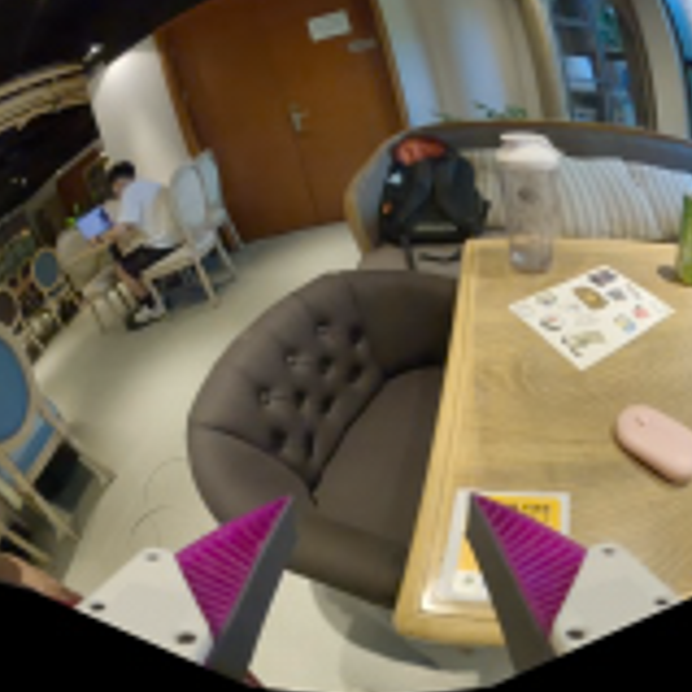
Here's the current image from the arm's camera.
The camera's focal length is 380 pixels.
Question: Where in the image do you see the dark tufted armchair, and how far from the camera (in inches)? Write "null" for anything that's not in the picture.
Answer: [319, 372], 28.5 inches

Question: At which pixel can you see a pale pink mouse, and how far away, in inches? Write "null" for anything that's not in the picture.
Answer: [663, 441], 9.6 inches

